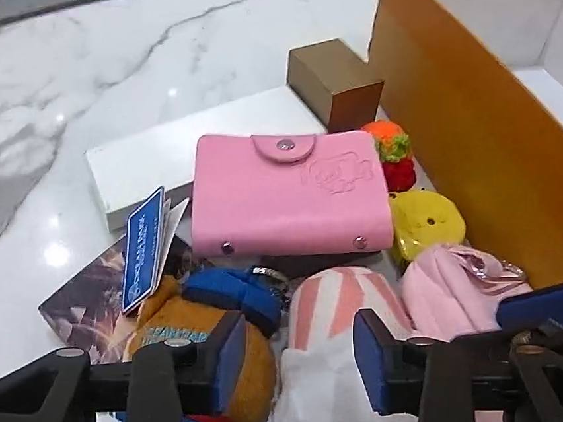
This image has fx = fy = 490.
- If the pink snap wallet and the blue card at (143, 251) got mixed up and traded places, where would the blue card at (143, 251) sit relative to the pink snap wallet afterward, right or left? Answer in JSON.
- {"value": "right"}
- If the pink snap wallet tows the brown plush toy behind it, which way is the pair heading in the image, right or left? Answer in JSON.
- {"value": "right"}
- If the robot turned its wrist camera as little as possible so that the brown plush toy just slipped out of view, would it turn right or left? Answer in JSON.
- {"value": "right"}
- Would a gripper entering from the right border of the photo reach the flat white box at (168, 158) sooner than one entering from the left border? Answer in JSON.
- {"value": "no"}
